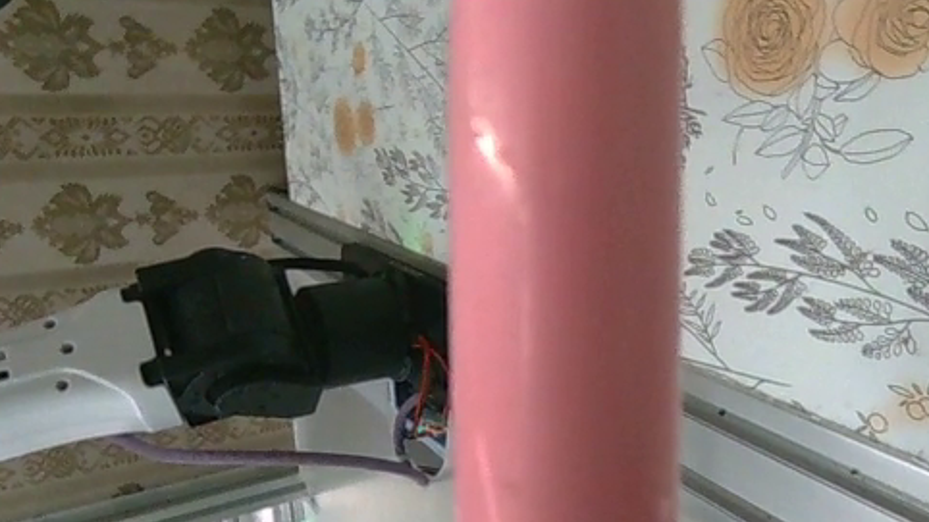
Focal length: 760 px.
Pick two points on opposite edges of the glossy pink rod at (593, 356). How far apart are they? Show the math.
Actual size ~ 1.4 cm
Endpoints: (455, 356), (675, 356)
Size in pixels = 675 - 455 = 220 px
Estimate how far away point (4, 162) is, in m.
0.592
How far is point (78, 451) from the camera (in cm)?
68.2
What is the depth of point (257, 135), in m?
0.694
